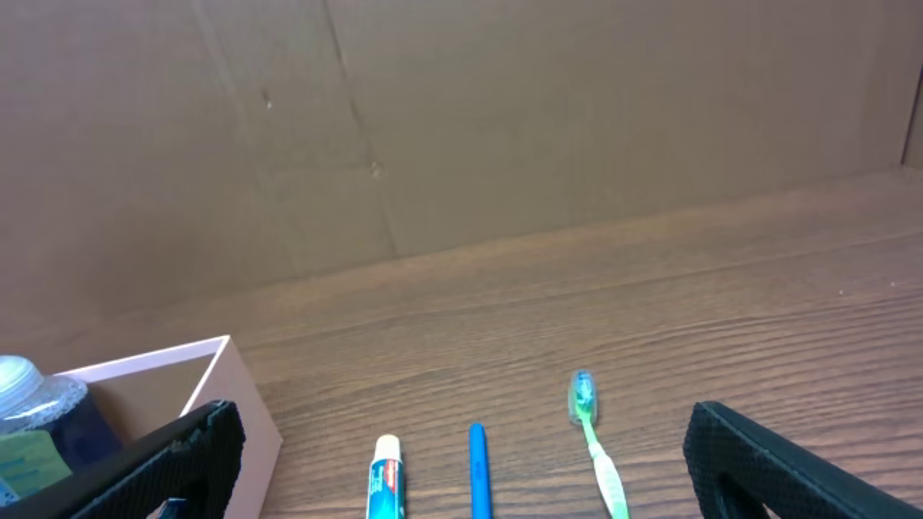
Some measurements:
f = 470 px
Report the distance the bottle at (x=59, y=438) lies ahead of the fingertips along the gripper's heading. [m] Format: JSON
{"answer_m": 0.15}
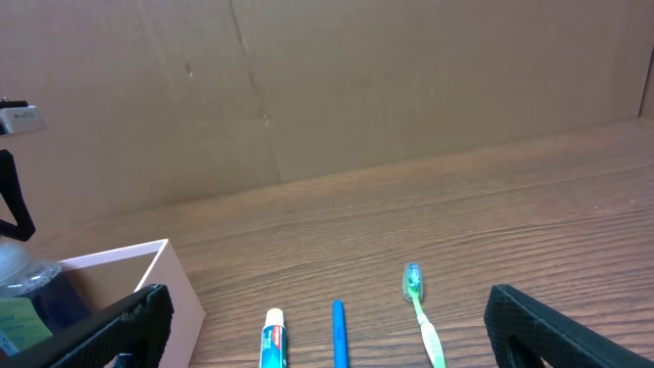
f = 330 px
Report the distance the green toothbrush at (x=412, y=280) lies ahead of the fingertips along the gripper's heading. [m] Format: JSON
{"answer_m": 0.18}
